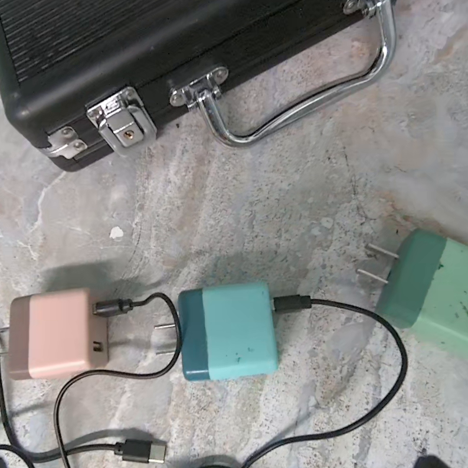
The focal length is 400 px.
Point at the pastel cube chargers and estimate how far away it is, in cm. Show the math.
Position in the image: (231, 330)
Endpoints: (183, 336), (274, 328)
Size in the image = sqrt((274 - 183)**2 + (336 - 328)**2) = 91 px
Physical size ~ 4.2 cm
Depth = focal length * physical size / size in the image = 400 * 4.2 / 91 = 18.5 cm
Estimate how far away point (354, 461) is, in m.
0.185
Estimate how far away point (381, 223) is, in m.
0.210
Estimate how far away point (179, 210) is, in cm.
23.7
